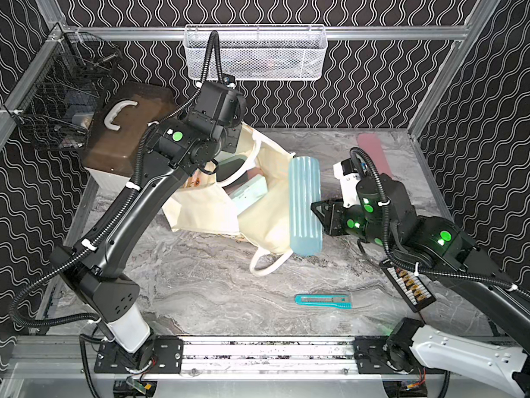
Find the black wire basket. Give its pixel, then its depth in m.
(78, 66), 1.004 m
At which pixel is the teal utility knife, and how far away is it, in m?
(337, 300), 0.834 m
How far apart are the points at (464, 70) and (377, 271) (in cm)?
67.3
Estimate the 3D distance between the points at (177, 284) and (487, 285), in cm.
69.1
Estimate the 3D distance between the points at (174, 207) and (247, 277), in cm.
27.8
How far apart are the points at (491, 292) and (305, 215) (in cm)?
34.6
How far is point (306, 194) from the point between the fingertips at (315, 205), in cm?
3.0
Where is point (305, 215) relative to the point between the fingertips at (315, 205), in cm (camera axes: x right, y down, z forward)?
-2.1, 2.4, 0.8
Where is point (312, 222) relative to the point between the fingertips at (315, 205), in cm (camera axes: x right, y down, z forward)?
-0.8, 3.7, -0.3
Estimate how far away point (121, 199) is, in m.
0.450
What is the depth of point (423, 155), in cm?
121.8
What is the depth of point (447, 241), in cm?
46.0
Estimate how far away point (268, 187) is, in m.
0.984
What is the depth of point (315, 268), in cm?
89.6
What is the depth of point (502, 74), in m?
0.838
